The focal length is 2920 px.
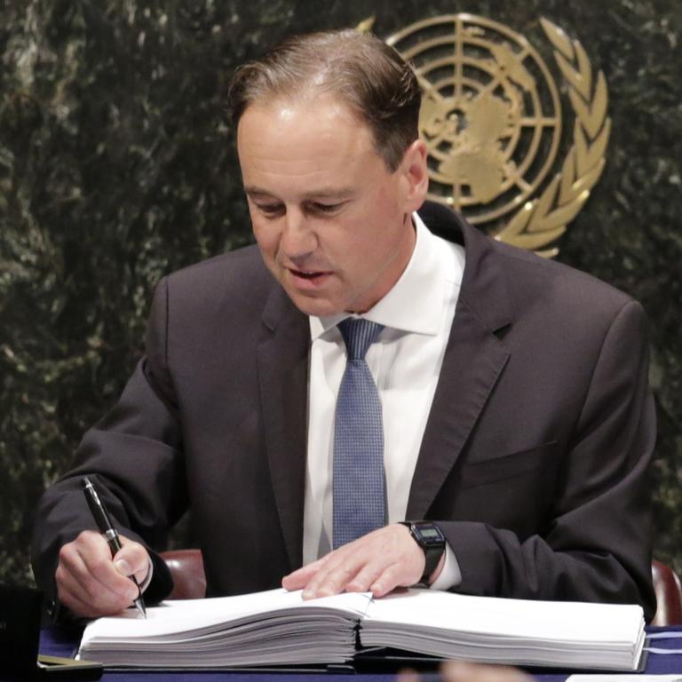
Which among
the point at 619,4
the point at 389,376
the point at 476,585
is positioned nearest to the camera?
the point at 476,585

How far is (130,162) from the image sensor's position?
8383 mm

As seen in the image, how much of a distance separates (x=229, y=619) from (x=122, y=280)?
14.4 ft

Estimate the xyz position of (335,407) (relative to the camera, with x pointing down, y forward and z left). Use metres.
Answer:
(0.13, 5.74, 0.01)

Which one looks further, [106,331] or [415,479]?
[106,331]

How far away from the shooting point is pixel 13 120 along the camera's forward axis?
8.40 m

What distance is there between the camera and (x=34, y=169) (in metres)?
8.43

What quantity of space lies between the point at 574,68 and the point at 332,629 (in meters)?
4.03

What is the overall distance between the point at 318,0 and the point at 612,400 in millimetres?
2826

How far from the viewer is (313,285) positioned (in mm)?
5418

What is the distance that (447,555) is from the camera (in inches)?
189

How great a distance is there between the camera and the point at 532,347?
19.0 ft

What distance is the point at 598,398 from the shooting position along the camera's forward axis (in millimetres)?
5602

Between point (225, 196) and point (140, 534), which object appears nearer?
point (140, 534)

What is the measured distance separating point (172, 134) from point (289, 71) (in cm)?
301

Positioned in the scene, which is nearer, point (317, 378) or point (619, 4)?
point (317, 378)

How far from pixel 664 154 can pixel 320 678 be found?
4111 millimetres

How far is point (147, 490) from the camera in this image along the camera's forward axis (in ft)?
18.6

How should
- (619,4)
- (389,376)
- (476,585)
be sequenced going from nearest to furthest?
1. (476,585)
2. (389,376)
3. (619,4)

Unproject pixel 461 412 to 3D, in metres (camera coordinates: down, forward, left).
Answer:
(0.14, 5.63, -0.23)

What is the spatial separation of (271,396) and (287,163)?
0.79 m

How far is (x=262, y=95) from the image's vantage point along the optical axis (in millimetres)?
5328

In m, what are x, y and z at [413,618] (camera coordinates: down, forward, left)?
(0.40, 4.16, -0.10)
